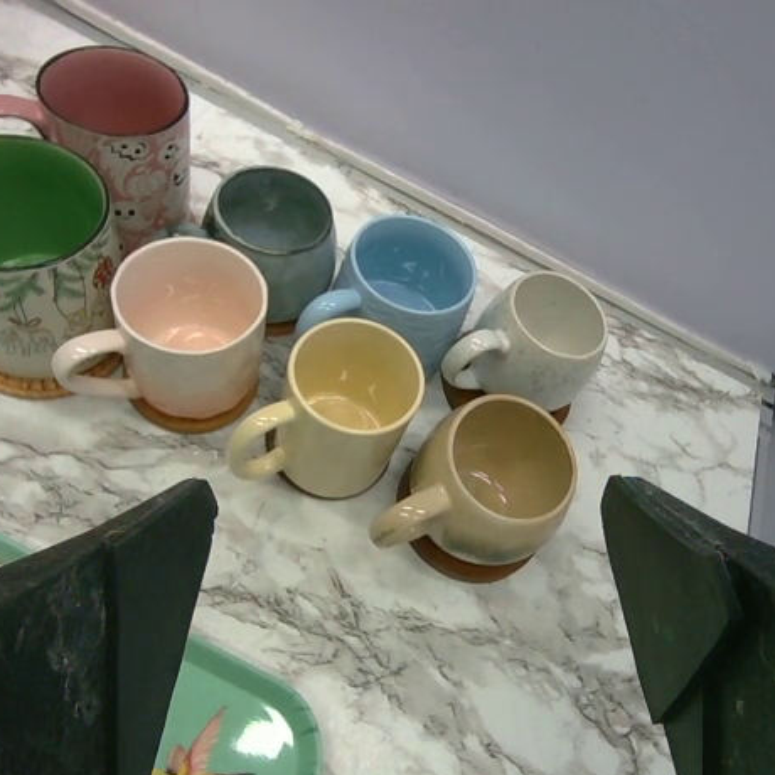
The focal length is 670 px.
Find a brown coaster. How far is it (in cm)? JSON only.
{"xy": [14, 386], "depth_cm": 42.3}
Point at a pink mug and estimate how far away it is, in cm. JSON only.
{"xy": [110, 101], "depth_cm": 43.7}
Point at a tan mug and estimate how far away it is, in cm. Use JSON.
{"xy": [346, 408], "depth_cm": 47.0}
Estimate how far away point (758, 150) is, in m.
0.513
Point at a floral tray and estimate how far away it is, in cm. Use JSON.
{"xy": [238, 720], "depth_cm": 37.1}
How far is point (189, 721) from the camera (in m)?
0.364
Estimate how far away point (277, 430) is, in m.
0.412
